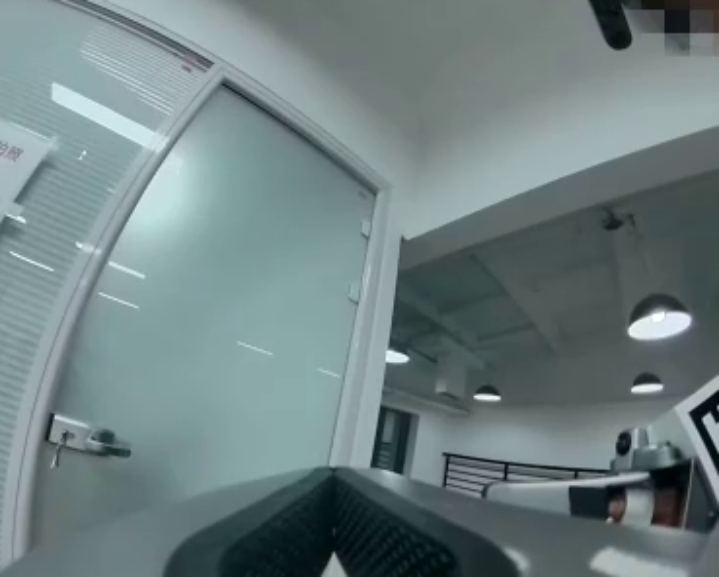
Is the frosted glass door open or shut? Shut
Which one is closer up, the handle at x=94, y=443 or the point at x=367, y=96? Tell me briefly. Going with the handle at x=94, y=443.
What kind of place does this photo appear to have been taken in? Indoors, in an office-like space
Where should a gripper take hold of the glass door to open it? By the metal lever on its left side
